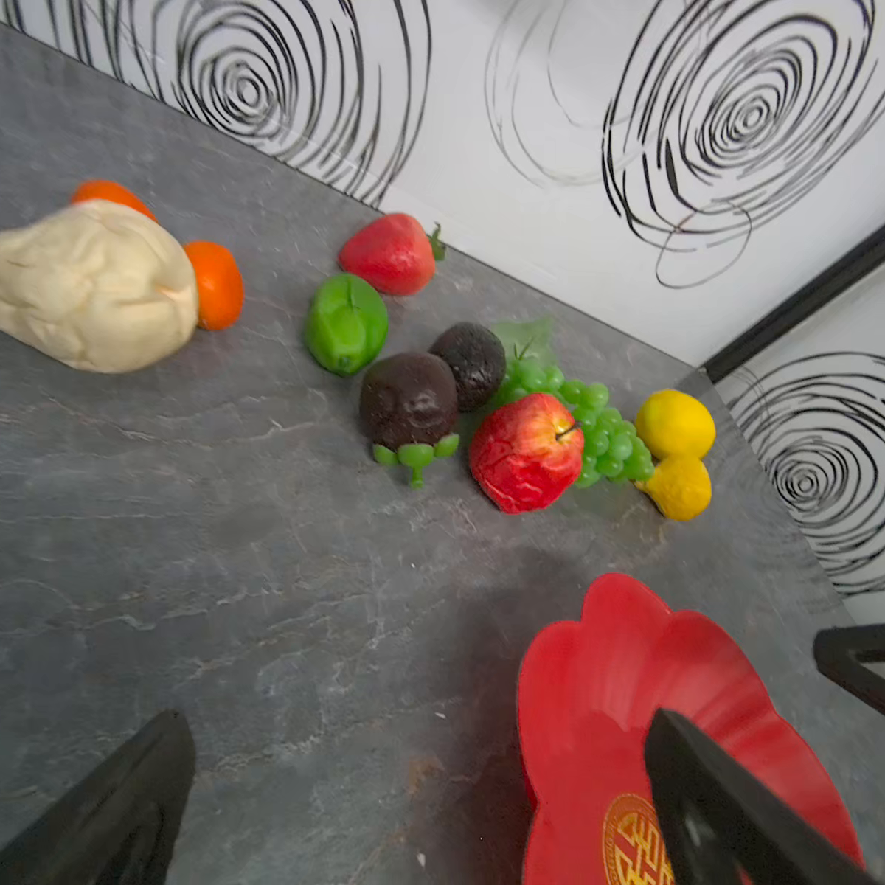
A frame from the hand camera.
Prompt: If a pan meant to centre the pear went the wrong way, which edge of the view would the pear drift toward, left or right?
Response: right

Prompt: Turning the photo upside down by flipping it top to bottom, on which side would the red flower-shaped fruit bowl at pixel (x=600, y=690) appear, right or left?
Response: right

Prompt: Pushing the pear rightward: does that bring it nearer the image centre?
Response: no

